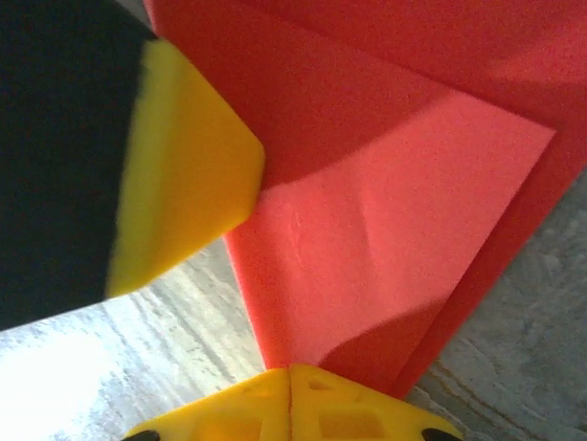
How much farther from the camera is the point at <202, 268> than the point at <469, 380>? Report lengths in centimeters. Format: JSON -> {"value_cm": 2.6}
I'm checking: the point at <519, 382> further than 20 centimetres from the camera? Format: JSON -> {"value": false}
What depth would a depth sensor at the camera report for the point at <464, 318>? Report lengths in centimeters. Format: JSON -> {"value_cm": 7.4}
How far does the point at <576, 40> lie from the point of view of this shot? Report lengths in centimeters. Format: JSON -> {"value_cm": 6.0}
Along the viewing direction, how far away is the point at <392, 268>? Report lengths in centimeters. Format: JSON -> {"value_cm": 7.8}
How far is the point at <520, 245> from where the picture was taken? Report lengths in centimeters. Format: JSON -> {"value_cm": 6.8}
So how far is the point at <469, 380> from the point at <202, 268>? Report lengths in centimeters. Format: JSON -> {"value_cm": 6.4}
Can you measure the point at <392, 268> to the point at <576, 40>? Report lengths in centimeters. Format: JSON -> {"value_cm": 4.5}
